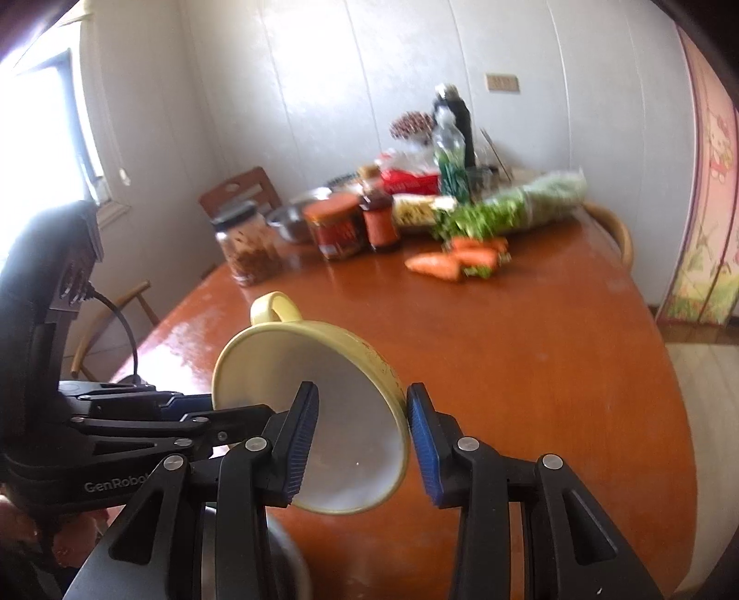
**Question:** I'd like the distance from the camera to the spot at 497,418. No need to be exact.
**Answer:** 22 centimetres.

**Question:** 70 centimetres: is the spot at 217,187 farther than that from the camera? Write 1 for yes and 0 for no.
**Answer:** 1

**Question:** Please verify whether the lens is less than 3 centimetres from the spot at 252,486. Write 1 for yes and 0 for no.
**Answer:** 0

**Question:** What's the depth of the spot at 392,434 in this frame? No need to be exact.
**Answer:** Depth: 13 centimetres.

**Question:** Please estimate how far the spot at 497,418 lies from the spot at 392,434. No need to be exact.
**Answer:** They're about 14 centimetres apart.

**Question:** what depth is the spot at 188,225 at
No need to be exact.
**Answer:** About 115 centimetres from the camera.

